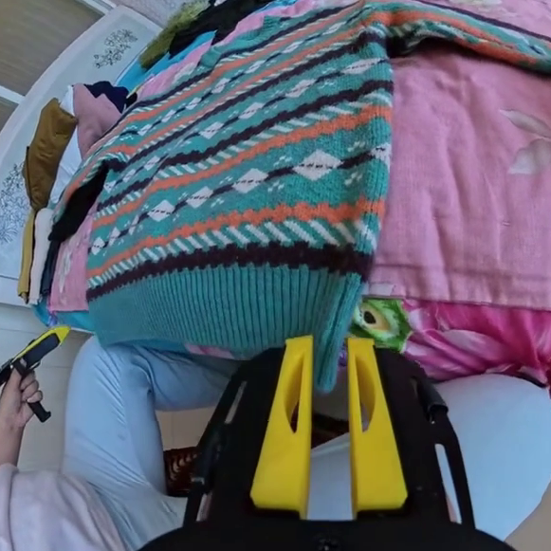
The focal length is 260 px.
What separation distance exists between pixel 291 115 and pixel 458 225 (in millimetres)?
221

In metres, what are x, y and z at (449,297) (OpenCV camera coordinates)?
(0.129, 0.011, 0.170)

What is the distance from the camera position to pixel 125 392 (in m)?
0.419

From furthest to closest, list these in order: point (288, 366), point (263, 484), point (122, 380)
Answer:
1. point (122, 380)
2. point (288, 366)
3. point (263, 484)

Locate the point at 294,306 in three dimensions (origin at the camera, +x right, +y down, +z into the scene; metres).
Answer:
(0.016, 0.026, 0.222)

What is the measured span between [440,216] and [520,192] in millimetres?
71

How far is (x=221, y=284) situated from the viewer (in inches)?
10.47

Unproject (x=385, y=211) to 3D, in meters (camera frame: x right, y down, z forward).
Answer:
(0.085, -0.054, 0.199)

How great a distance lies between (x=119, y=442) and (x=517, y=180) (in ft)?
1.858

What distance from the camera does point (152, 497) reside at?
0.247 m

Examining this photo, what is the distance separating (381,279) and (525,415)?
166 mm

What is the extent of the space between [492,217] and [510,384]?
0.448 ft

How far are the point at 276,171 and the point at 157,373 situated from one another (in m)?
0.484

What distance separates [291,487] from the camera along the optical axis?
5.1cm

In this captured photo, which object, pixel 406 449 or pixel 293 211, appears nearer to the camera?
pixel 406 449

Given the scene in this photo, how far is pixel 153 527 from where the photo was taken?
0.657 ft

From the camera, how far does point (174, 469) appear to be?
0.337 m

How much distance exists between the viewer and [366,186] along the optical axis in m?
0.197

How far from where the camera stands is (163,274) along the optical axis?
1.057ft

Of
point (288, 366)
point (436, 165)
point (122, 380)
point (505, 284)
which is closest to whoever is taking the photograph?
point (288, 366)

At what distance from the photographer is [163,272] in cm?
32.3

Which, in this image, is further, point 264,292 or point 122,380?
point 122,380

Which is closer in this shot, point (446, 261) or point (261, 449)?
point (261, 449)
